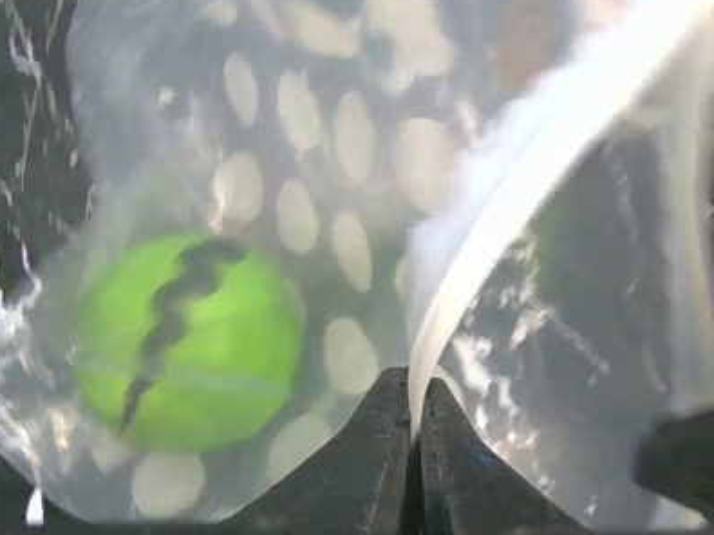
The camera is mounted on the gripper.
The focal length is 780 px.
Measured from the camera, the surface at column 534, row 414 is 37 cm away.
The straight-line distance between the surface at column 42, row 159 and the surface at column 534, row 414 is 25 cm.
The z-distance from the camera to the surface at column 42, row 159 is 33 cm.
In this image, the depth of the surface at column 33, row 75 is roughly 34 cm.
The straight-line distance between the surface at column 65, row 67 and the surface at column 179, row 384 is 14 cm.
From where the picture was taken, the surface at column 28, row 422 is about 33 cm away.
